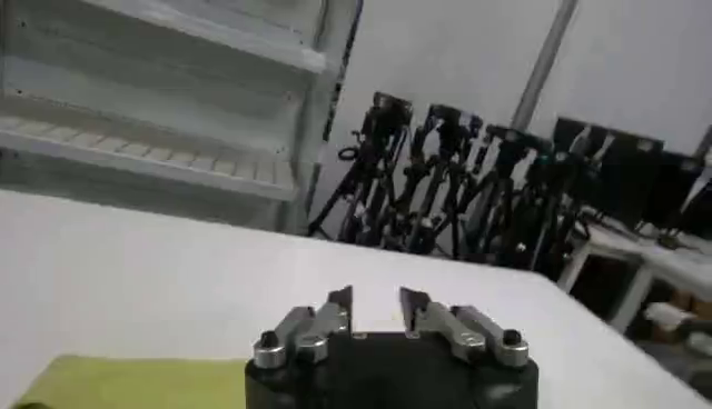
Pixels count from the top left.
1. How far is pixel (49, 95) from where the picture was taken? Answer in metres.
1.14 meters.
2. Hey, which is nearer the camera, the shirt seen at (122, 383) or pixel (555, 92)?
The shirt seen at (122, 383).
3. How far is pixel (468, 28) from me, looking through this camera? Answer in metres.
1.59 meters.
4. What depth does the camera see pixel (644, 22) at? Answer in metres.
1.81 meters.
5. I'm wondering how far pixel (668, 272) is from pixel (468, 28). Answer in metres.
1.25 meters.
